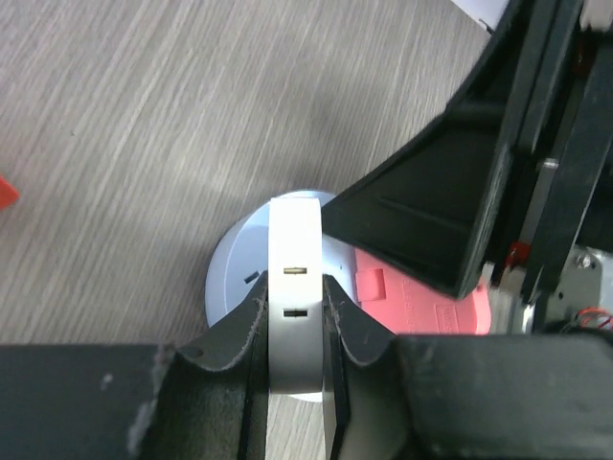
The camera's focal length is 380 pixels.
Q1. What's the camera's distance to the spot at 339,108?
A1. 9.4 inches

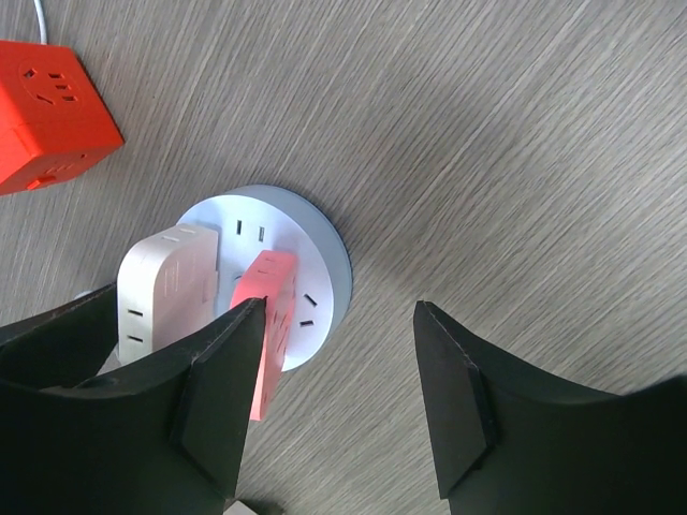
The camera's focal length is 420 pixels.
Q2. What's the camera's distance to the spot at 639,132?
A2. 6.5 inches

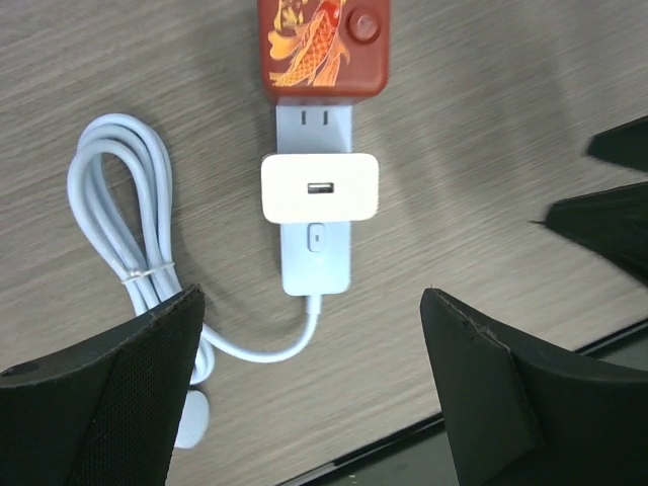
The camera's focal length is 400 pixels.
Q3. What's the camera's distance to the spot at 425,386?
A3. 12.5 inches

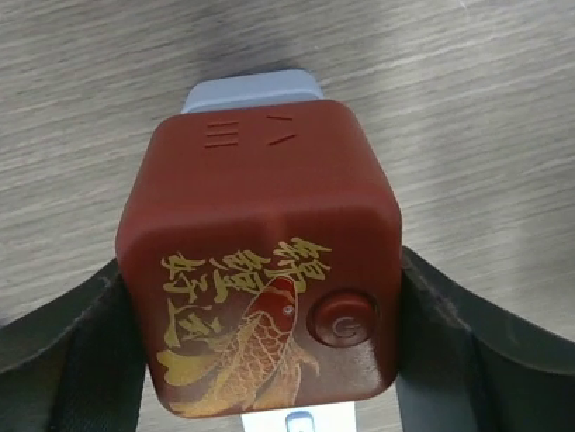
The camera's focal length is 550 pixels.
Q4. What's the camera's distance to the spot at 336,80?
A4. 7.0 inches

